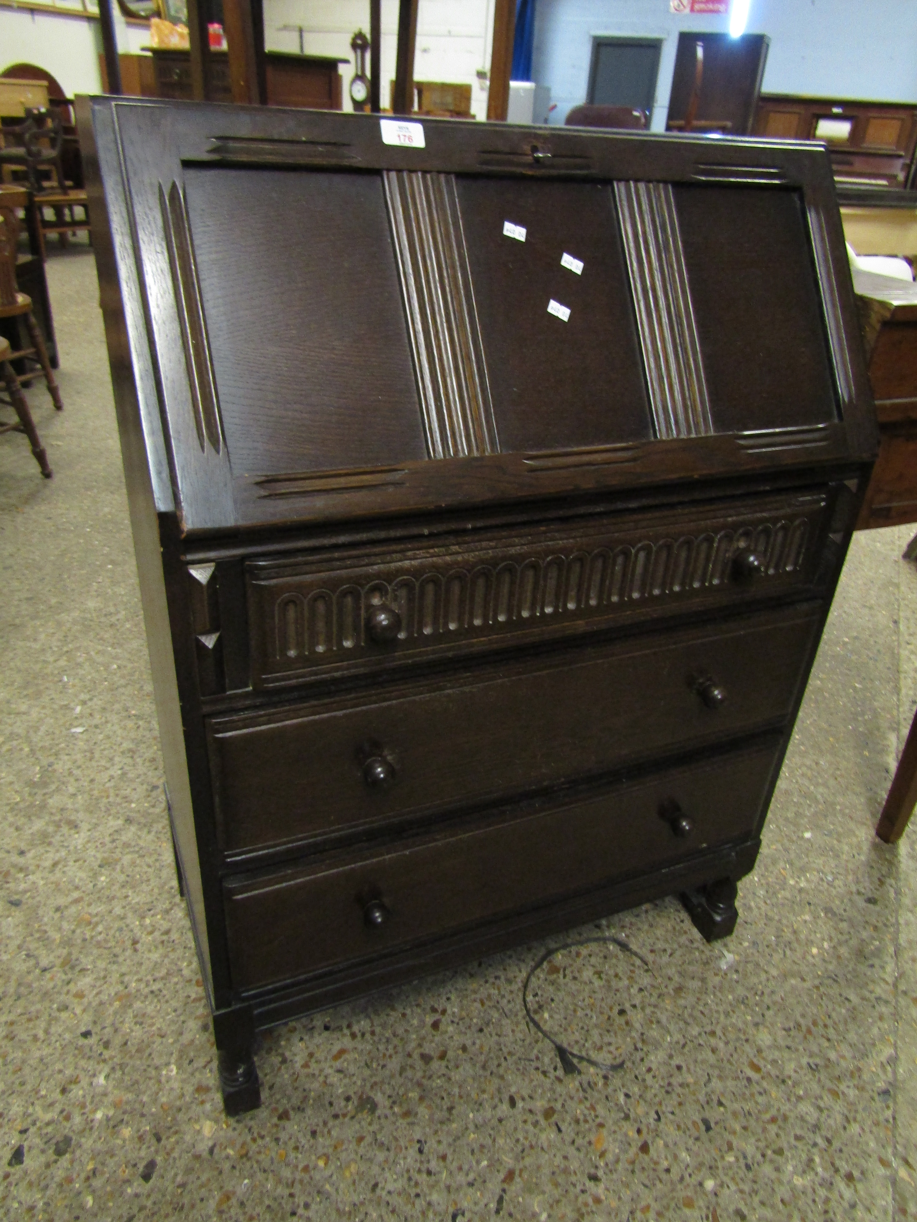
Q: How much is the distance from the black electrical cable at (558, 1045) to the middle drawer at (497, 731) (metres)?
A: 0.478 metres
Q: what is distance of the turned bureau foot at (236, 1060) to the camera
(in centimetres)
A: 124.6 centimetres
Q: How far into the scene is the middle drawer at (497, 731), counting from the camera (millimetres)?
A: 1176 millimetres
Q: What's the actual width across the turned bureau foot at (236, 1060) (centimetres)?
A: 4.2 centimetres
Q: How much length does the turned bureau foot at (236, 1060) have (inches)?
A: 4.8 inches
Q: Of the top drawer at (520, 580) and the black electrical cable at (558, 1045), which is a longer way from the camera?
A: the black electrical cable
